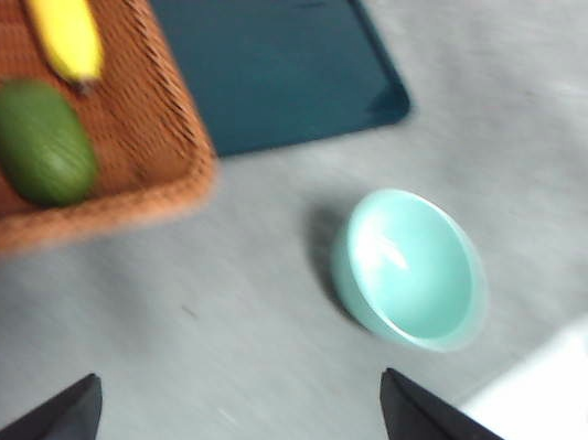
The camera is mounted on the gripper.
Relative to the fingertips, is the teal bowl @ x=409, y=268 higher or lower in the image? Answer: higher
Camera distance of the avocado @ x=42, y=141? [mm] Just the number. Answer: 277
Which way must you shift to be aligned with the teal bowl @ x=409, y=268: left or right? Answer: right
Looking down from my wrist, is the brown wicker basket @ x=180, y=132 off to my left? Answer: yes
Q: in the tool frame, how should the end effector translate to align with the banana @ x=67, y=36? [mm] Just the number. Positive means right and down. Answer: [-115, -96]
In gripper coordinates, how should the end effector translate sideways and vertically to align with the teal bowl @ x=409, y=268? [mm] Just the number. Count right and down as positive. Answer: [144, 85]
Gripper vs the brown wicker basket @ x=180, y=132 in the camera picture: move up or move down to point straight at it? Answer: up
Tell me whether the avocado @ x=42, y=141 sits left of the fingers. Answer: yes
